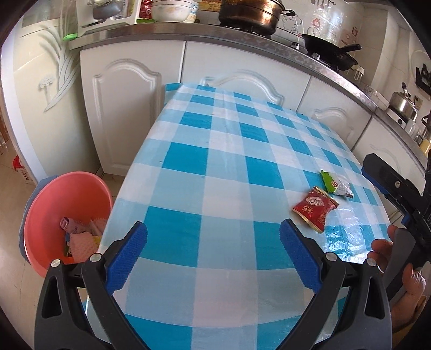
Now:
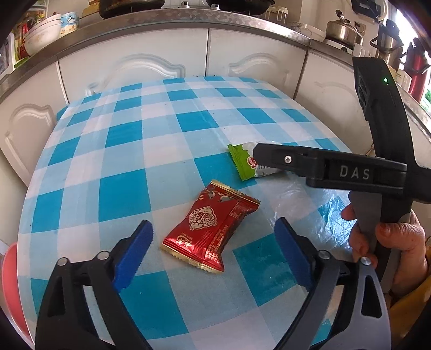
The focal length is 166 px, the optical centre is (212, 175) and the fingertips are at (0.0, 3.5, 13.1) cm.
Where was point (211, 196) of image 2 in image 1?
[318, 192]
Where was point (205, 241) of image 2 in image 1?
[319, 211]
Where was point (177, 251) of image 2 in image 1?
[302, 214]
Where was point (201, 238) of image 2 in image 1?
[317, 210]
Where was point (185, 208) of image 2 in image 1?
[301, 195]
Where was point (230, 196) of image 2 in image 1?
[326, 196]
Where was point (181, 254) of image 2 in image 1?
[304, 216]
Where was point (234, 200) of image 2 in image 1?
[328, 199]
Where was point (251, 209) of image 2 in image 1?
[334, 206]
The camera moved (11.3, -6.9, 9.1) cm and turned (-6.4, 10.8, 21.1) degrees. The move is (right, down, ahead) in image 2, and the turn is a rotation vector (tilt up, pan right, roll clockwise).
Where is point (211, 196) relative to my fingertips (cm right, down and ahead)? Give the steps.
Match in image 1: (318, 192)
Lens distortion: too large to triangulate
Depth by eye ≈ 14.8 cm
Right of the camera = (x − centre x) × depth ÷ focal length = (211 − 212) × 14.8 ÷ 166 = -0.1 cm
Down from the camera = (y − centre y) × depth ÷ focal length = (196 − 175) × 14.8 ÷ 166 = 1.9 cm
From the fingertips = (right, down, depth) − fingertips = (-0.1, 1.9, 14.8) − (0.0, 3.5, 13.1) = (-0.1, -1.6, 1.7) cm
Between the fingers? no
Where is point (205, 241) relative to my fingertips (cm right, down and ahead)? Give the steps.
Match in image 1: (319, 211)
Lens distortion: noticeable, but triangulation still works here
Corrected for the turn = (319, 211) rotated by (6.4, -10.8, -21.1) degrees = (281, 159)
Disparity in y = 159 − 241 = -82 px
Pixels from centre = 159 − 175 = -16 px
Depth = (focal length × move down − pixels from centre × move ahead) ÷ disparity = (166 × (-6.9) − (-16) × 9.1) ÷ (-82) = (-1145.4 − (-145.6)) ÷ (-82) = -999.8 ÷ (-82) = 12.2 cm
Right of the camera ≈ -0.6 cm
Down from the camera ≈ 5.1 cm
From the fingertips = (right, down, depth) − fingertips = (-0.6, 5.1, 12.2) − (0.0, 3.5, 13.1) = (-0.6, 1.6, -0.9) cm
Between the fingers? maybe
